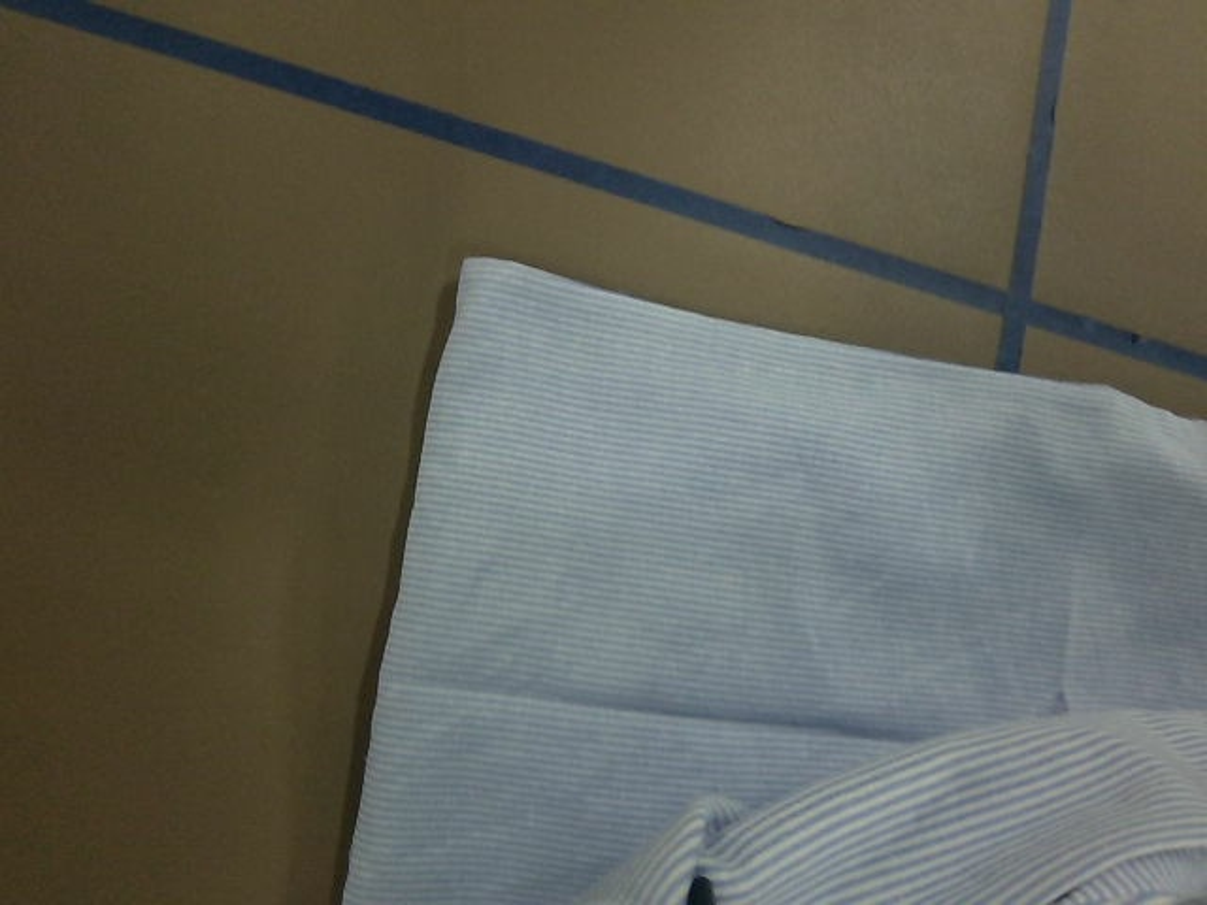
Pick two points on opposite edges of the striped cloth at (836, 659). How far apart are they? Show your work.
Real size ≈ 24.0 cm
Endpoints: (403, 578), (1106, 711)
Size in pixels = √((1106 − 403)² + (711 − 578)²) = 715 px
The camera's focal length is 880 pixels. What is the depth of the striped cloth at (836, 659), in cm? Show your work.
Distance from the camera = focal length × real size ÷ size in pixels = 880 × 24.0 ÷ 715 = 29.5 cm
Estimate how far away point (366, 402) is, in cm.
28.0
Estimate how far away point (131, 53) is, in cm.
27.4
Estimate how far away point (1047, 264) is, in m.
0.334
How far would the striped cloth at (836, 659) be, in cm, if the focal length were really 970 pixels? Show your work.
Distance from the camera = focal length × real size ÷ size in pixels = 970 × 24.0 ÷ 715 = 32.6 cm
